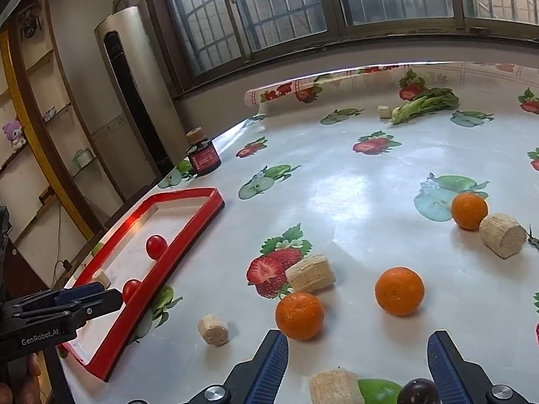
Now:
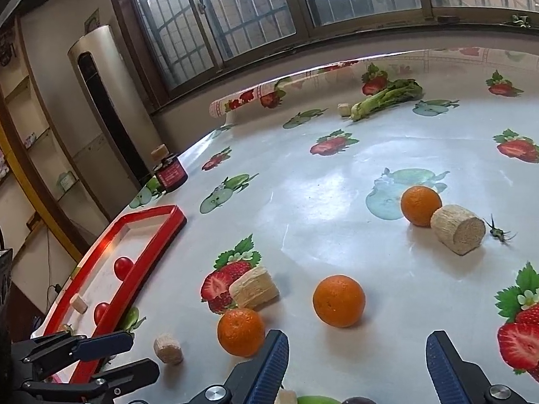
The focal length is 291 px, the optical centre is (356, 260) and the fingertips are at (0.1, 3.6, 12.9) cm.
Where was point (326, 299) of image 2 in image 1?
[391, 288]
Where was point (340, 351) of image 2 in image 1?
[399, 338]
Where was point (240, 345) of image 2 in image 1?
[302, 328]
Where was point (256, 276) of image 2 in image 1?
[316, 263]
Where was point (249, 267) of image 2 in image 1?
[300, 254]
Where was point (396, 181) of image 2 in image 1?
[441, 186]
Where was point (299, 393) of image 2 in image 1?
[360, 376]
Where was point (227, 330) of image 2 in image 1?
[288, 313]
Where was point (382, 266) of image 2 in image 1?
[434, 263]
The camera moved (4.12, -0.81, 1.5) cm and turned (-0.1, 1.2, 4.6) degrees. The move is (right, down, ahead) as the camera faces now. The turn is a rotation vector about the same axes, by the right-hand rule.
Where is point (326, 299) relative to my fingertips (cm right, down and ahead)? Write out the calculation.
In image 1: (391, 288)
Lens distortion: small
With the camera's turn undone = (391, 288) rotated by (0.1, -1.2, -4.6) degrees = (387, 285)
Parallax in x = 387 - 326 = 61 px
Pixels from centre = 387 - 356 = 31 px
Depth = (focal length * move right - pixels from centre * move ahead) / parallax = (291 * 4.12 - 31 * 1.5) / 61 = (1198.92 - 46.5) / 61 = 1152.42 / 61 = 18.9 cm
Right of the camera = (x - centre x) * depth / focal length = (326 - 356) * 18.9 / 291 = -1.9 cm
Down from the camera = (y - centre y) * depth / focal length = (299 - 260) * 18.9 / 291 = 2.5 cm
From the fingertips = (right, down, depth) - fingertips = (-1.9, 2.5, 18.9) - (0.1, 3.6, 12.9) = (-2.0, -1.1, 6.0) cm
Between the fingers? no
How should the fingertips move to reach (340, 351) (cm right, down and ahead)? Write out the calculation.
In image 1: (399, 338)
Lens distortion: small
With the camera's turn undone = (399, 338) rotated by (0.1, -1.2, -4.6) degrees = (399, 334)
Parallax in x = 399 - 340 = 59 px
Pixels from centre = 399 - 356 = 43 px
Depth = (focal length * move right - pixels from centre * move ahead) / parallax = (291 * 4.12 - 43 * 1.5) / 59 = (1198.92 - 64.5) / 59 = 1134.42 / 59 = 19.2 cm
Right of the camera: about -1.1 cm
Down from the camera: about 6.2 cm
From the fingertips = (right, down, depth) - fingertips = (-1.1, 6.2, 19.2) - (0.1, 3.6, 12.9) = (-1.2, 2.6, 6.3) cm
Between the fingers? no
